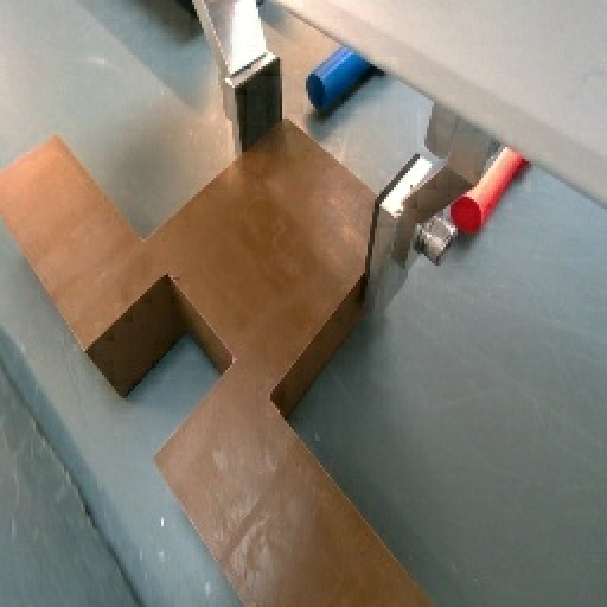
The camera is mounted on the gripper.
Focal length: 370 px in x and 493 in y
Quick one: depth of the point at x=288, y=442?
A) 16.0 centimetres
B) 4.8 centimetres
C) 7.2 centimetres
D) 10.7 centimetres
D) 10.7 centimetres
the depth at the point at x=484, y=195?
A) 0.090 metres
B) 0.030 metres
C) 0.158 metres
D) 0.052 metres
C) 0.158 metres
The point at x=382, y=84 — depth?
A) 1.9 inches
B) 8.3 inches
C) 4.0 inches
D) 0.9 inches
B) 8.3 inches
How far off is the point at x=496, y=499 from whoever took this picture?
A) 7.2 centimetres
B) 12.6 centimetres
B) 12.6 centimetres
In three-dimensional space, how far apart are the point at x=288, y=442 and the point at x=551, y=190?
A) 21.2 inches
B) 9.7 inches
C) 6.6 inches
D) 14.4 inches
C) 6.6 inches
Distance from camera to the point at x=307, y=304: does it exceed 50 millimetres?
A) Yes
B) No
A) Yes
